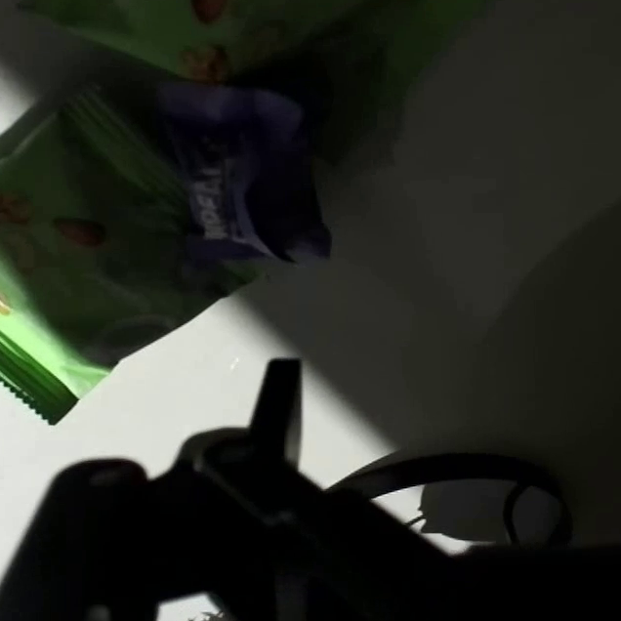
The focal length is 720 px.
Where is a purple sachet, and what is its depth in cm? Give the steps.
Position in the image: (249, 171)
Opposite edges: (186, 183), (310, 157)
Size in pixels = sqrt((310 - 186)^2 + (183 - 157)^2) = 127 px
Physical size: about 3.8 cm
Distance from the camera = focal length * physical size / size in pixels = 720 * 3.8 / 127 = 21.5 cm
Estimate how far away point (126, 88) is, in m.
0.210
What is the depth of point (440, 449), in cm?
37.3
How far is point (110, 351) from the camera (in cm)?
24.5
